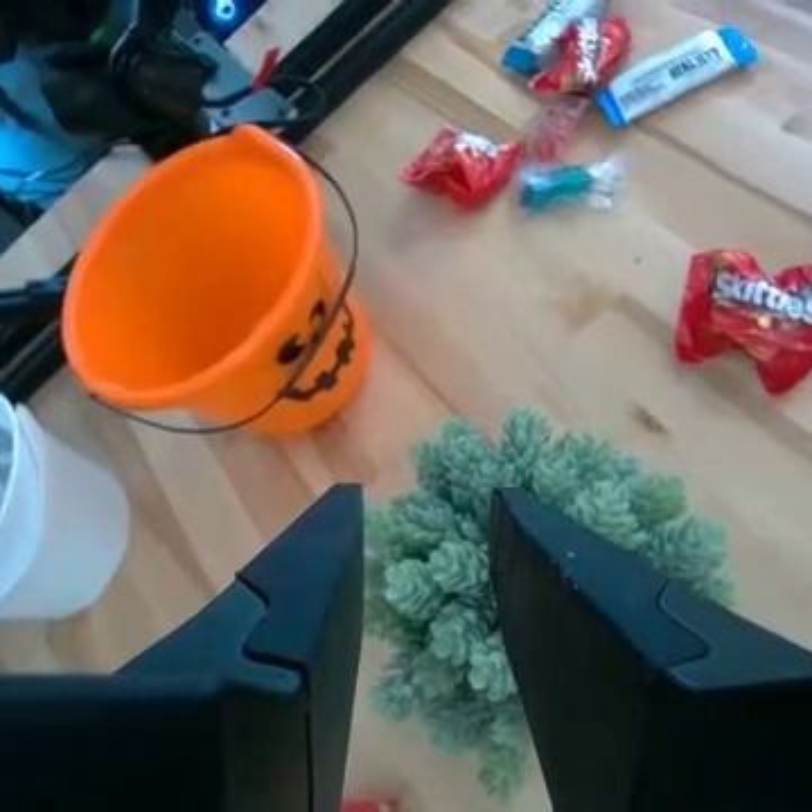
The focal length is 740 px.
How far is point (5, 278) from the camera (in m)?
0.708
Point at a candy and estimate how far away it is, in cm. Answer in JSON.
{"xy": [756, 314], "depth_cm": 36.2}
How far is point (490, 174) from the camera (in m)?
0.483
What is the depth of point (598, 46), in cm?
47.8
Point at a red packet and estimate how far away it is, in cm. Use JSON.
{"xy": [465, 165], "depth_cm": 48.1}
